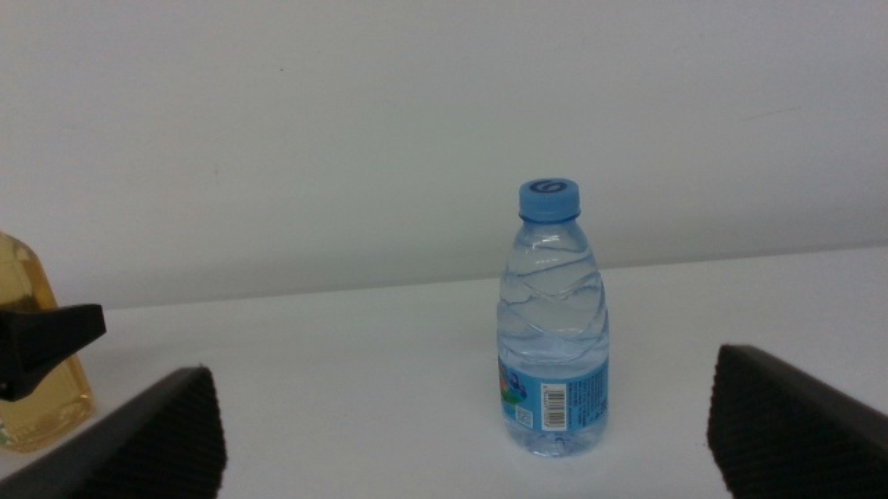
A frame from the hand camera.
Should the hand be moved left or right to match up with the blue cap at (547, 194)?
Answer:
right
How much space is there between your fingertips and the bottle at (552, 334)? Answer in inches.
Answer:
approx. 8.7 inches
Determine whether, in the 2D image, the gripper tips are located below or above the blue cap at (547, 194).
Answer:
below
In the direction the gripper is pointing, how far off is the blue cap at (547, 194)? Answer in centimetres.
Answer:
approx. 20.4 centimetres
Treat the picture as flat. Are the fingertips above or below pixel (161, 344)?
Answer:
below
